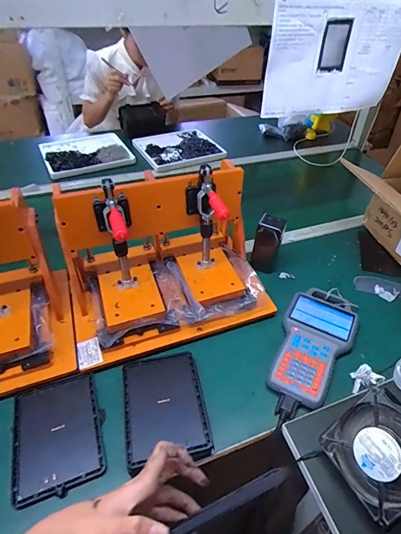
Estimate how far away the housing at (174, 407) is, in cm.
53.0
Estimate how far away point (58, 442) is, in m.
0.50
